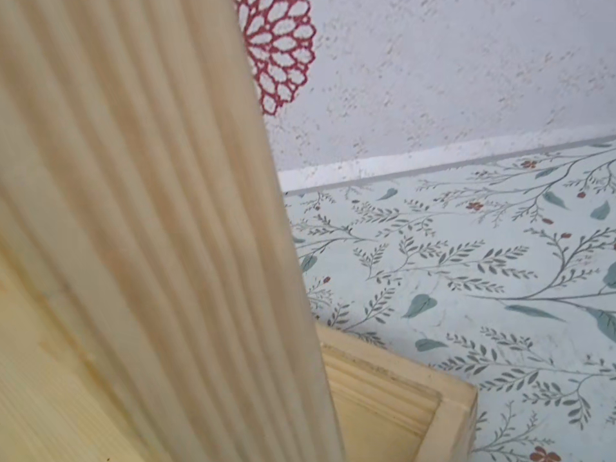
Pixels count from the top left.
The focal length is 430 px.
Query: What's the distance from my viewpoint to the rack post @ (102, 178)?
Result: 54 mm
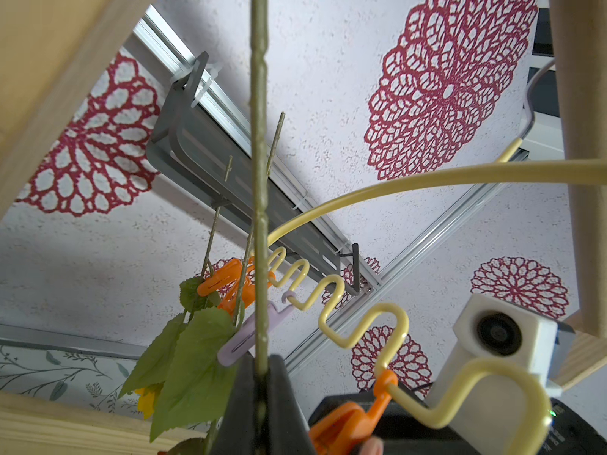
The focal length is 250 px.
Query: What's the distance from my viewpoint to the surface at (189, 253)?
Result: 428 mm
